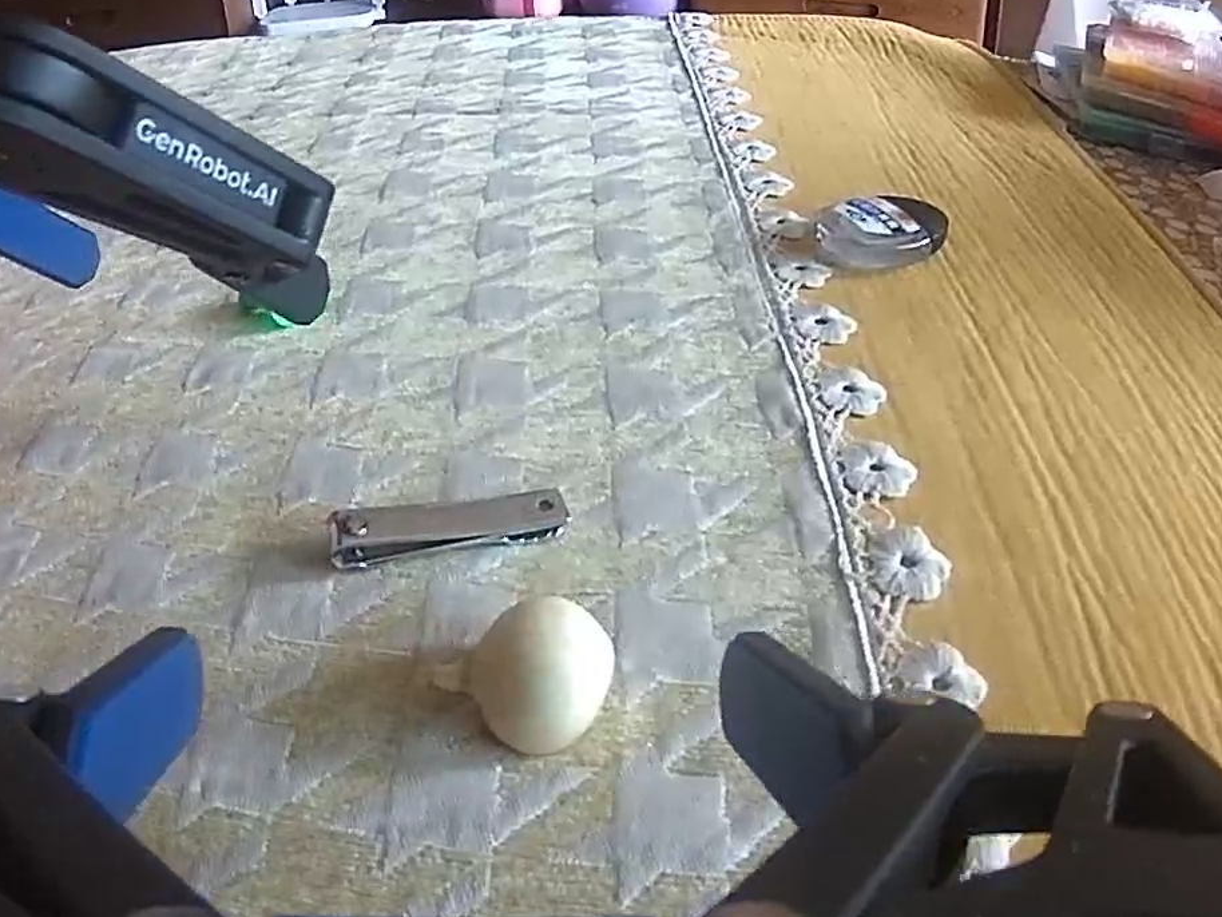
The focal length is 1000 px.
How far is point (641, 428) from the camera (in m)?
0.269
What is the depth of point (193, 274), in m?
0.363
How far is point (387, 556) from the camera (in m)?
0.234
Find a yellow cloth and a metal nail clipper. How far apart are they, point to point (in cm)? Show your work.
Yellow cloth: at (1090, 437), depth ≈ 24.7 cm
Metal nail clipper: at (448, 527), depth ≈ 23.5 cm
Difference across the image ≈ 18.5 cm
Depth difference = 24.7 - 23.5 = 1.2 cm
Total distance = √(difference across the image² + depth difference²) = √(18.5² + 1.2²) = 18.5 cm
